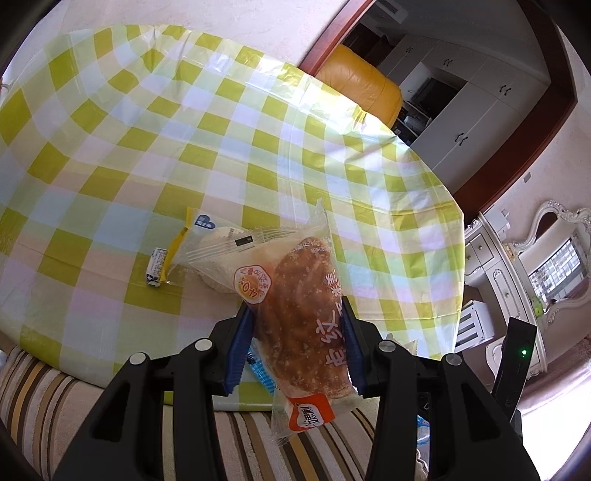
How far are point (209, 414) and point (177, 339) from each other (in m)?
0.152

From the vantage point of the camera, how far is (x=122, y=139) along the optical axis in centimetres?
25.1

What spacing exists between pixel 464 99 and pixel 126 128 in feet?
8.610

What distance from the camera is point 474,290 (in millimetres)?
1359

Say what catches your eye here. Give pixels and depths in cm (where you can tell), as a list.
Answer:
- pale cake [214, 239]
- wrapped brown bread [299, 292]: 10.7 cm
- orange chair [361, 82]: 109.5 cm
- small wrapped candy [157, 272]: 17.6 cm

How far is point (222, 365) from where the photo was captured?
0.225ft

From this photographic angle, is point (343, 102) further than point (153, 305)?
Yes

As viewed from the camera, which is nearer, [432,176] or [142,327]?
[142,327]

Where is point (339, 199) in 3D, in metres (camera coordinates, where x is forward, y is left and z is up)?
(0.453, -0.088, 0.096)

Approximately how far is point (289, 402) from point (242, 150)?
0.396m

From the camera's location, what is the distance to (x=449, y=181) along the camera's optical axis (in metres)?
1.627

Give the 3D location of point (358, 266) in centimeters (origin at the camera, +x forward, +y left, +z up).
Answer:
(36.5, -10.1, -3.4)

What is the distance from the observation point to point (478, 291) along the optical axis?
4.454 ft

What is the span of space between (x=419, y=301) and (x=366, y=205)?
0.777 ft

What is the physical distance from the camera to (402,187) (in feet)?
1.740

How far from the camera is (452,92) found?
1881 millimetres

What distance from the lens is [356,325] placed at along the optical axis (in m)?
0.092
